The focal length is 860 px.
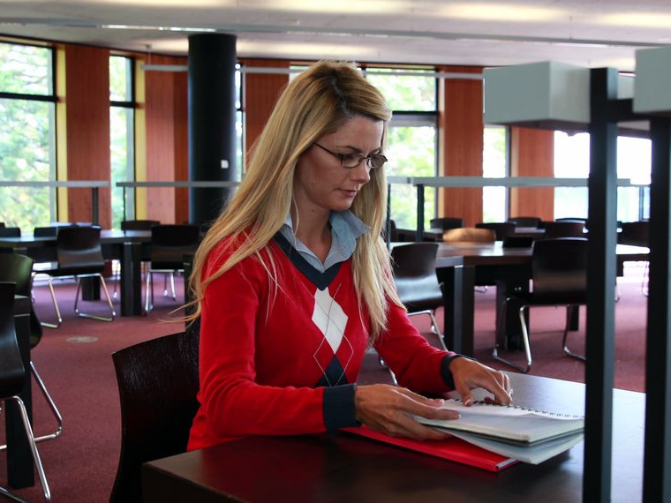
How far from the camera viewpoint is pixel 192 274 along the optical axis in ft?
5.20

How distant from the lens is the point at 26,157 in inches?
420

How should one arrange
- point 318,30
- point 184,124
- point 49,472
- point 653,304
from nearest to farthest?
1. point 653,304
2. point 49,472
3. point 318,30
4. point 184,124

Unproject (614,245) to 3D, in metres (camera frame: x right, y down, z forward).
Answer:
(0.24, 0.00, 0.75)

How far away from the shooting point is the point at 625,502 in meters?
1.00

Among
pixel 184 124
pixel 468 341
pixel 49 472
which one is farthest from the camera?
pixel 184 124

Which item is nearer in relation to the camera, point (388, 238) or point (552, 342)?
point (388, 238)

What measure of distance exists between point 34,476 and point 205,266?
81.7 inches

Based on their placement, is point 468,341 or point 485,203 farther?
point 485,203

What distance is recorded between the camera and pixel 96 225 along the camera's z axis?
7.52m

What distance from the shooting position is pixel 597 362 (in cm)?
77

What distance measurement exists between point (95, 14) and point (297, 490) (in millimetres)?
8883

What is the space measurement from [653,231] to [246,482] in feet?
1.94

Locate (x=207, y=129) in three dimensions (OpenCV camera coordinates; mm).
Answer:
(-1507, -1434, 10099)

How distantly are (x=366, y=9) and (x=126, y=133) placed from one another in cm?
438

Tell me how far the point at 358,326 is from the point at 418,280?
308 centimetres

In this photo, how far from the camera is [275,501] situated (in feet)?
3.28

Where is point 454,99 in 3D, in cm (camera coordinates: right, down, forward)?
(182, -234, 1328)

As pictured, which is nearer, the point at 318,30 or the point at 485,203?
the point at 318,30

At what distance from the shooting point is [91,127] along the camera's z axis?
10.9 meters

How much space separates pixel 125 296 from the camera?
7.33 meters

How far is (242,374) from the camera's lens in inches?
54.9

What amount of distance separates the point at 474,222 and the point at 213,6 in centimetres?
623
